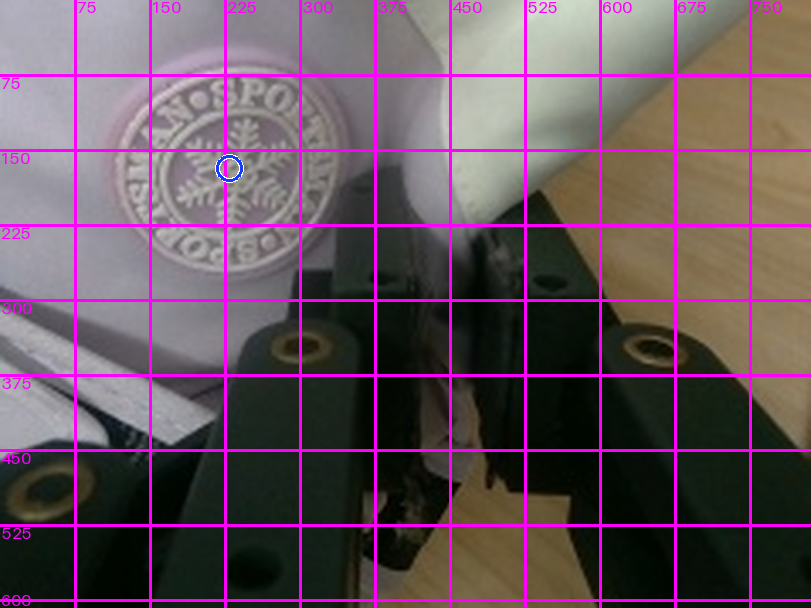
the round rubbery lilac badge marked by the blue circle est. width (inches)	1.1
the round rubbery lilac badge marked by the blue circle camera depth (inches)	3.5
